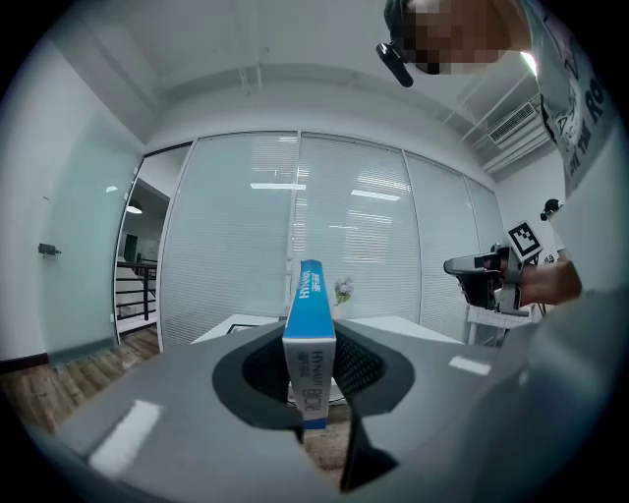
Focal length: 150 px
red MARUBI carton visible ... false
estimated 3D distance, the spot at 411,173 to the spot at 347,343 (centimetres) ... 173.5
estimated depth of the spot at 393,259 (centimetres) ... 106.9
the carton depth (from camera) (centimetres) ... 7.8
